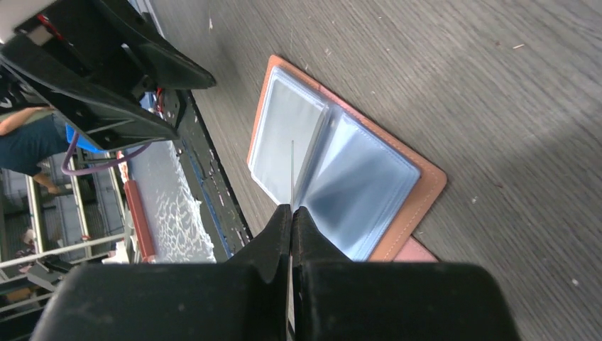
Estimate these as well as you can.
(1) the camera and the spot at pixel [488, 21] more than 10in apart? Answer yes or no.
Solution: No.
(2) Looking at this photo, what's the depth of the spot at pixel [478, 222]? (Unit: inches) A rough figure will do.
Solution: 5in.
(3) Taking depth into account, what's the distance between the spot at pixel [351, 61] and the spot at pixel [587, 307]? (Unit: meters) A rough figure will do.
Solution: 0.15m.
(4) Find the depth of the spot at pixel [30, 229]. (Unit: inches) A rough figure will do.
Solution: 129in.
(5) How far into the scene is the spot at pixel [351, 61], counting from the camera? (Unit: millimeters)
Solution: 182mm.
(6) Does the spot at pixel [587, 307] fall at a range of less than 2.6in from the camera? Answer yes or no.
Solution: No.
